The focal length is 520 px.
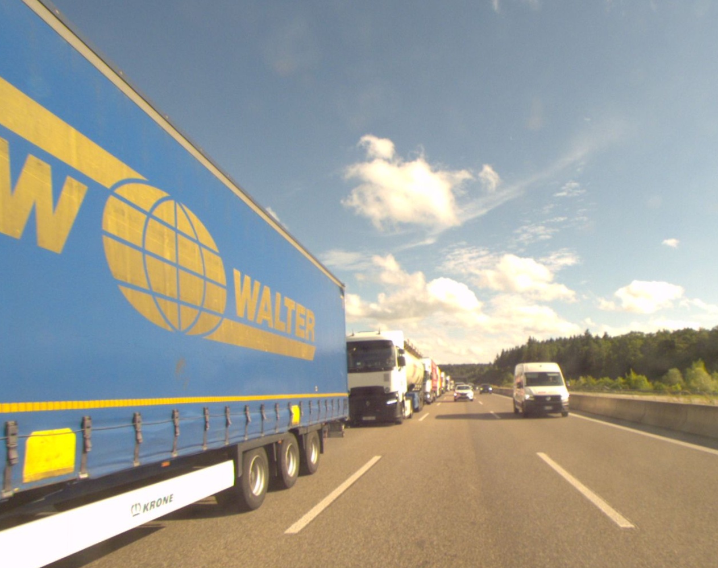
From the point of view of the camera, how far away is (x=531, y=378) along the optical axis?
78.7 feet

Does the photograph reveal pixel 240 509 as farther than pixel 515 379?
No

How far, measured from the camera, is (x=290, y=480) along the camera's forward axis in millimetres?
8158

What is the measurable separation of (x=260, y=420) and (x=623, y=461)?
23.1ft

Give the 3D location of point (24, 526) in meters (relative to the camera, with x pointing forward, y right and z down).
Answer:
(3.54, -2.11, 1.56)

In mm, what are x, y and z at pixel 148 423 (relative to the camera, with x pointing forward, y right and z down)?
(4694, -1761, 1205)

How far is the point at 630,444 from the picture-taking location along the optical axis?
450 inches

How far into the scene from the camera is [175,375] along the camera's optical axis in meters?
5.11

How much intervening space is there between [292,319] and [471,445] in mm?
6898

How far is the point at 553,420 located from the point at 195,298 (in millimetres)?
17727

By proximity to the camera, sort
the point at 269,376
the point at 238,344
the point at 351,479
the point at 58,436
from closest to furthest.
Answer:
the point at 58,436, the point at 238,344, the point at 269,376, the point at 351,479

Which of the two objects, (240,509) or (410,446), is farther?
(410,446)

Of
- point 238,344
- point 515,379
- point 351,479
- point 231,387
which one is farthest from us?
point 515,379

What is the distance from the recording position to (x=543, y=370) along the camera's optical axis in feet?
79.2

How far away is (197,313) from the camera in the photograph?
5.71 m

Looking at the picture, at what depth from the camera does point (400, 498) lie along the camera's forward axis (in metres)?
7.35

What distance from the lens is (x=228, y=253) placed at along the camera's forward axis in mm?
6536

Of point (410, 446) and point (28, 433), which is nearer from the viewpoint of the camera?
point (28, 433)

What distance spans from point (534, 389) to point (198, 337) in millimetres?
20261

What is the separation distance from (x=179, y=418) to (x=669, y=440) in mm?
11955

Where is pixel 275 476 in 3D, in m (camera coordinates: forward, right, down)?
(7.53, -1.21, 2.78)

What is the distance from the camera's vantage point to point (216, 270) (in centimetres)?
618

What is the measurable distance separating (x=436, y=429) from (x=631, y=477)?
35.7 feet
